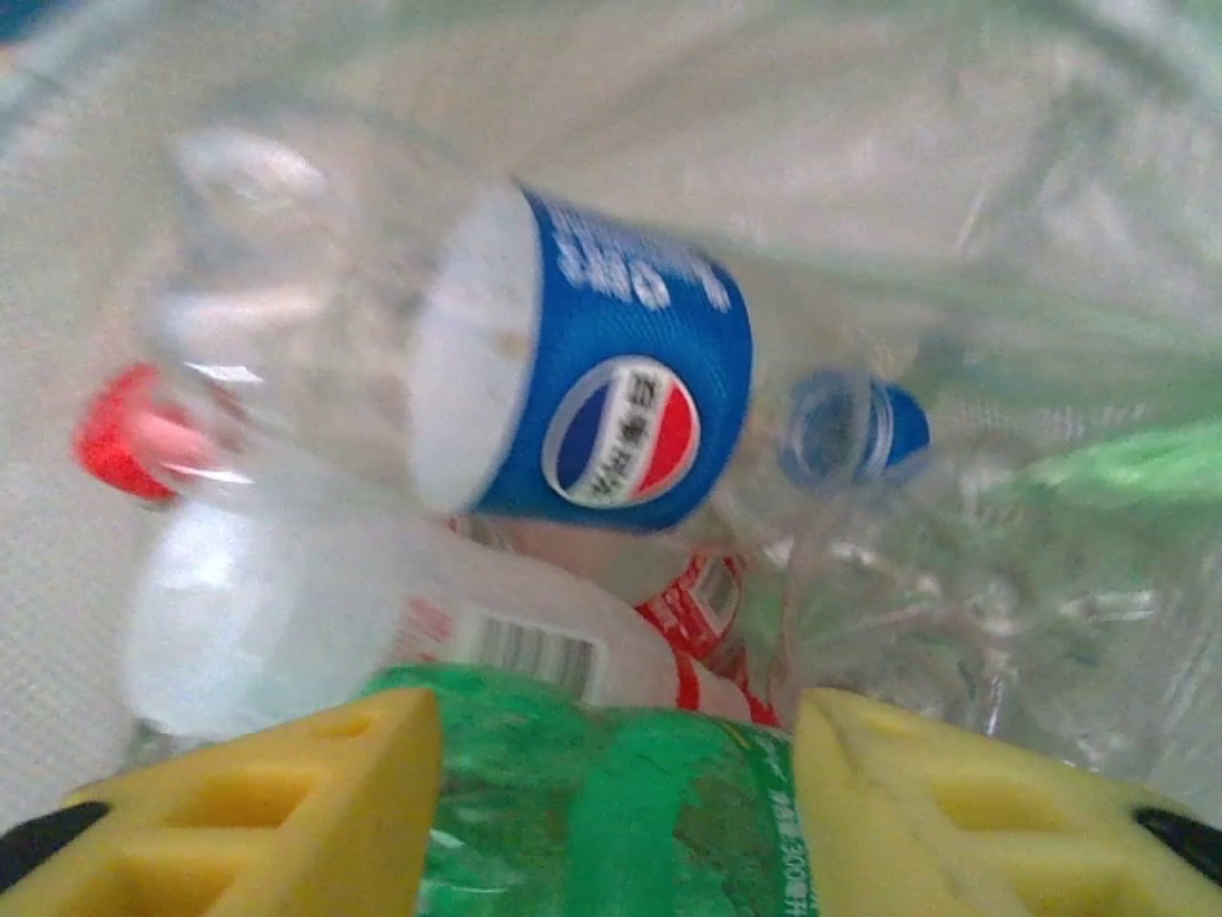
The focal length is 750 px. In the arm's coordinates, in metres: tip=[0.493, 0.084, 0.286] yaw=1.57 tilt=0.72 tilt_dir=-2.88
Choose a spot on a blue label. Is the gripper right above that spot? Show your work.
Blue label: pixel (634, 411)
Spot straight below the gripper: (678, 694)
Offset right in the picture ≈ 0.000 m
Offset up in the picture ≈ 0.045 m
Picture right, in the arm's axes = (cos(yaw), sin(yaw)) = (cos(1.57), sin(1.57)) = (0.001, 1.000)
Picture up, in the arm's axes = (-sin(yaw), cos(yaw)) = (-1.000, 0.001)
Move = offset right × picture right + offset up × picture up = 0.000 × (0.001, 1.000) + 0.045 × (-1.000, 0.001) = (-0.045, 0.000) m
New position = tip + move = (0.493, 0.084) + (-0.045, 0.000) = (0.448, 0.084) m
Length of the move = √((-0.045)² + 0.000²) = 0.045 m
Lined up (within 0.02 m)? 0.045 ≥ 0.02, so no
